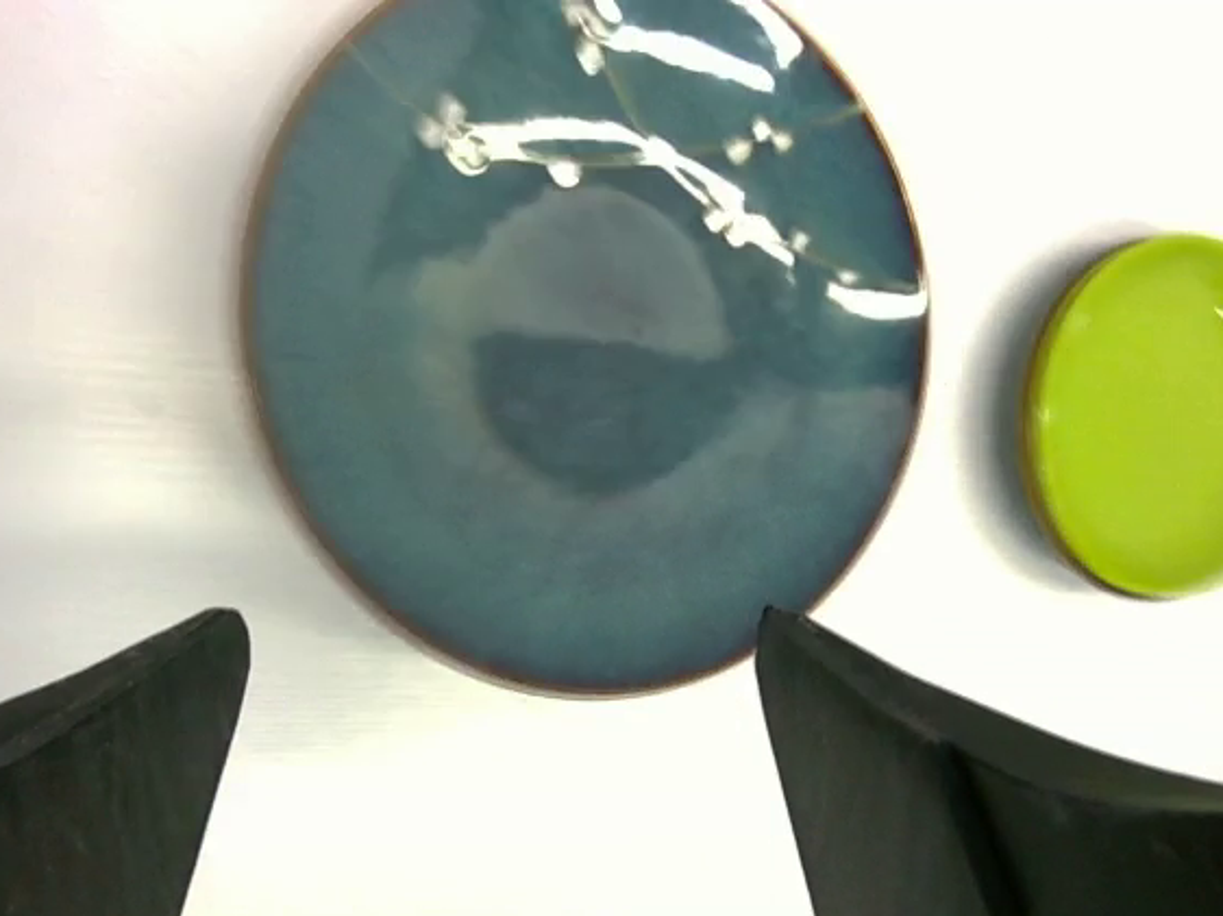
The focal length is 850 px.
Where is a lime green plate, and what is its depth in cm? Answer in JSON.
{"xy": [1123, 403], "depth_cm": 35.6}
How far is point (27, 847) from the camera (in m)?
0.09
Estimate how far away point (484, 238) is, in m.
0.27
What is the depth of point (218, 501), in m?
0.28
